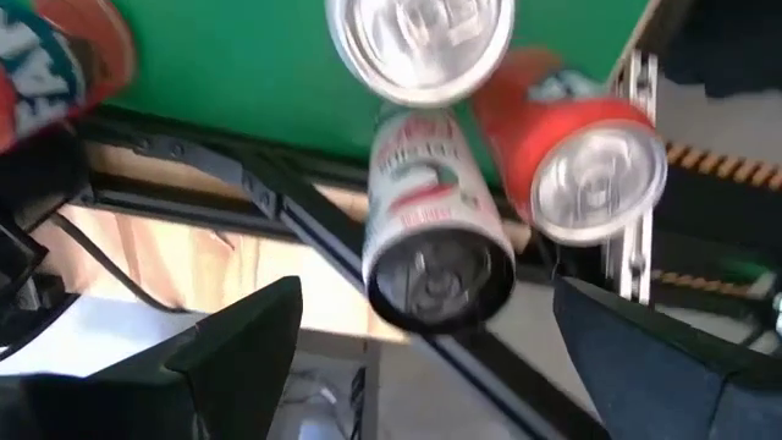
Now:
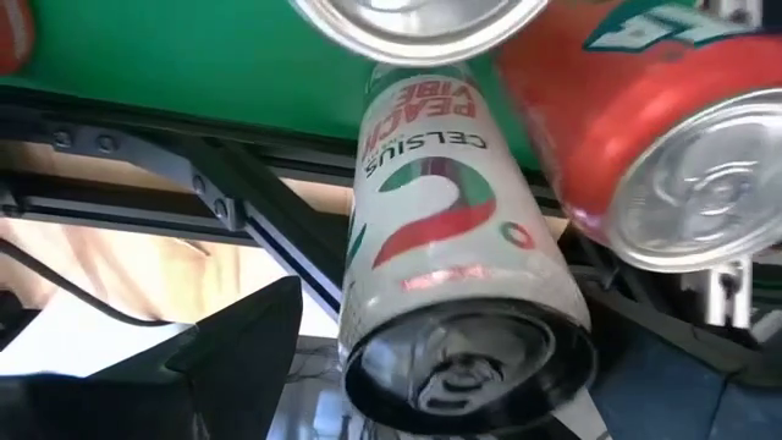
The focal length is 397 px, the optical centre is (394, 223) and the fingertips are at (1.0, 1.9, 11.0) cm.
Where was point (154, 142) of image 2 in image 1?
[216, 151]
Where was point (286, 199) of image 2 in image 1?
[316, 198]
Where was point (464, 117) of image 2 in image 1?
[445, 138]
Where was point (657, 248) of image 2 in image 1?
[565, 224]
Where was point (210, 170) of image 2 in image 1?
[259, 172]
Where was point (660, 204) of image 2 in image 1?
[563, 194]
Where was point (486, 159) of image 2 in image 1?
[456, 161]
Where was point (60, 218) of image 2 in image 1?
[122, 209]
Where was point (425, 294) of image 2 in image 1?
[414, 222]
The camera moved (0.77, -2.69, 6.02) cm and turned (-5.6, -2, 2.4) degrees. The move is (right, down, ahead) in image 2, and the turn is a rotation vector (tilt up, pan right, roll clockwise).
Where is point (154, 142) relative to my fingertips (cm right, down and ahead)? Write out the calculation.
Same point in image 1: (216, 151)
Lens distortion: small
Without the rotation = (216, 151) rotated by (5.6, 2, -2.4) degrees = (225, 119)
Disparity in x = 225 - 154 = 71 px
Pixels from centre = 225 - 394 = -169 px
Depth = (focal length * move right - pixels from centre * move ahead) / disparity = (397 * 0.77 - (-169) * 6.02) / 71 = (305.69 - (-1017.38)) / 71 = 1323.07 / 71 = 18.6 cm
Right of the camera = (x - centre x) * depth / focal length = (154 - 394) * 18.6 / 397 = -11.2 cm
Down from the camera = (y - centre y) * depth / focal length = (142 - 223) * 18.6 / 397 = -3.8 cm
Offset = (right, down, depth) - fingertips = (-11.2, -3.8, 18.6) - (1.0, 1.9, 11.0) = (-12.2, -5.7, 7.6) cm
Would the fingertips close on that exact spot? no
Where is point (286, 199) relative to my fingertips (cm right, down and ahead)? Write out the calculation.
Same point in image 1: (316, 198)
Lens distortion: small
Without the rotation = (316, 198) rotated by (5.6, 2, -2.4) degrees = (328, 162)
Disparity in x = 328 - 286 = 42 px
Pixels from centre = 328 - 394 = -66 px
Depth = (focal length * move right - pixels from centre * move ahead) / disparity = (397 * 0.77 - (-66) * 6.02) / 42 = (305.69 - (-397.32)) / 42 = 703.01 / 42 = 16.7 cm
Right of the camera = (x - centre x) * depth / focal length = (286 - 394) * 16.7 / 397 = -4.5 cm
Down from the camera = (y - centre y) * depth / focal length = (199 - 223) * 16.7 / 397 = -1.0 cm
Offset = (right, down, depth) - fingertips = (-4.5, -1.0, 16.7) - (1.0, 1.9, 11.0) = (-5.5, -2.9, 5.7) cm
Would the fingertips close on that exact spot? no
